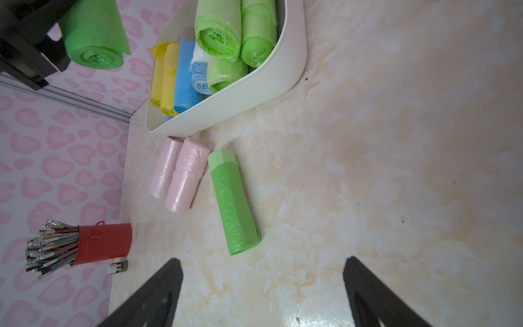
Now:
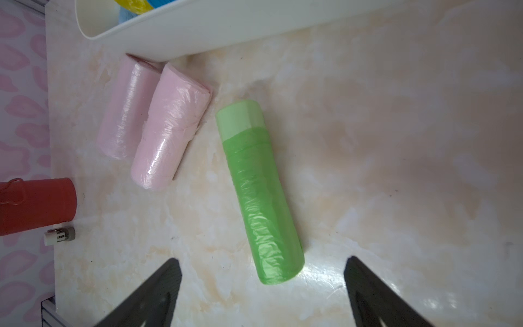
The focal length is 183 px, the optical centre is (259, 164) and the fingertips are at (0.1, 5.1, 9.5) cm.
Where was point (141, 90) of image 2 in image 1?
[174, 154]
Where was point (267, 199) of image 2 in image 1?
[231, 200]
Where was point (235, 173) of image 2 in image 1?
[215, 188]
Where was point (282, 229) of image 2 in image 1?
[240, 218]
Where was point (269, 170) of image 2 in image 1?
[234, 184]
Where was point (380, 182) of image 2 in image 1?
[294, 182]
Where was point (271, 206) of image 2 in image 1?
[233, 203]
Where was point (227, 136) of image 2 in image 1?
[212, 168]
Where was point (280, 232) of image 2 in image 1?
[238, 218]
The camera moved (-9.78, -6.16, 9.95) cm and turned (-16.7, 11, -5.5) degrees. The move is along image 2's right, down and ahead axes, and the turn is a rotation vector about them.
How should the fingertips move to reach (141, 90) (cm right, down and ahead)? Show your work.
In image 1: (174, 154)
Lens distortion: small
Without the rotation = (174, 154) rotated by (16.7, -11, 5.5) degrees = (122, 81)
Shift in x = 122 - 141 = -19 px
Pixels from centre = 122 - 259 = -137 px
Depth = (focal length · move right - pixels from centre · move ahead) / shift = (183 · (-9.78) - (-137) · 9.95) / (-19) = (-1789.74 - (-1363.15)) / (-19) = -426.59 / (-19) = 22.5 cm
Right of the camera ≈ -14.4 cm
Down from the camera ≈ -8.5 cm
From the fingertips = (right, down, depth) - fingertips = (-14.4, -8.5, 22.5) - (0.1, 5.1, 9.5) = (-14.5, -13.6, 13.0) cm
Would closing now pinch that exact spot? no
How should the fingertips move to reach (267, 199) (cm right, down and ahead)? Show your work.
In image 1: (231, 200)
Lens distortion: small
Without the rotation = (231, 200) rotated by (16.7, -11, 5.5) degrees = (193, 142)
Shift in x = 193 - 267 = -74 px
Pixels from centre = 193 - 259 = -66 px
Depth = (focal length · move right - pixels from centre · move ahead) / shift = (183 · (-9.78) - (-66) · 9.95) / (-74) = (-1789.74 - (-656.7)) / (-74) = -1133.04 / (-74) = 15.3 cm
Right of the camera ≈ 0.7 cm
Down from the camera ≈ 2.7 cm
From the fingertips = (right, down, depth) - fingertips = (0.7, 2.7, 15.3) - (0.1, 5.1, 9.5) = (0.6, -2.4, 5.8) cm
Would closing now pinch that exact spot? no
